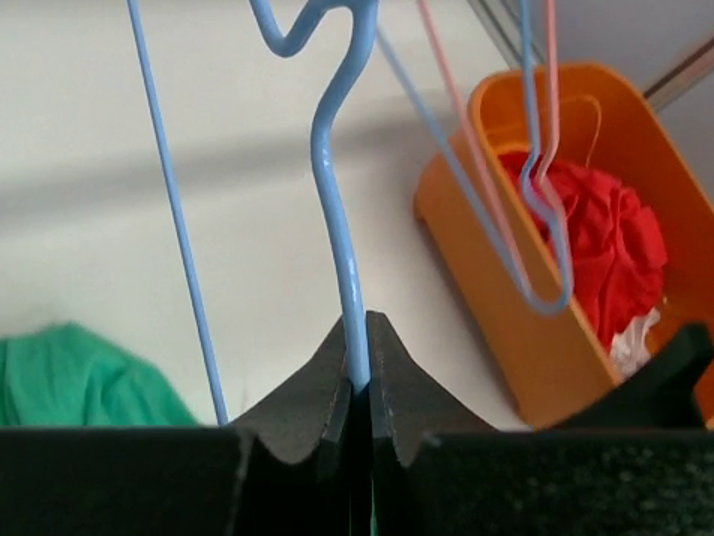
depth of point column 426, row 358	61.7 cm
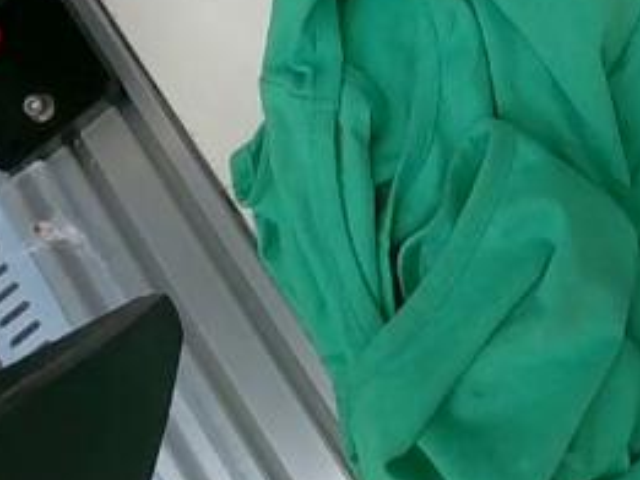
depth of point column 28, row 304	46.2 cm
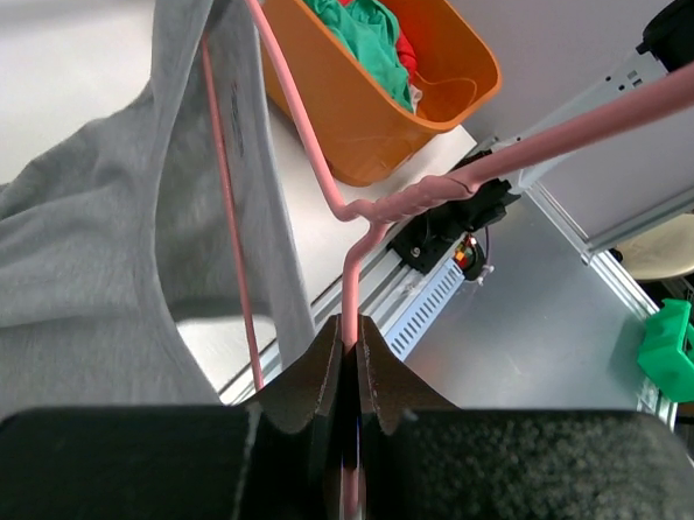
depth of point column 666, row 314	85.6 cm
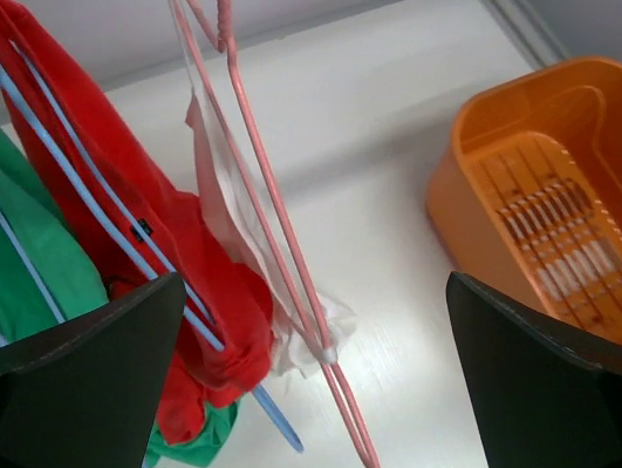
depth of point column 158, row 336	12.8 cm
